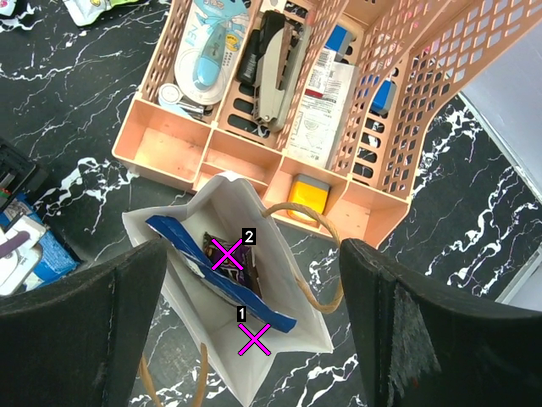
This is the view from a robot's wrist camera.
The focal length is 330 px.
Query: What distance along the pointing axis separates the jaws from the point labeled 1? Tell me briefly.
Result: Approximately 0.5 inches.
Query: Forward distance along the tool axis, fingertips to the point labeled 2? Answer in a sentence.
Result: The point labeled 2 is 4.0 inches ahead.
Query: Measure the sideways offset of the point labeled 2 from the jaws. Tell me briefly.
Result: Close to 1.4 inches left.
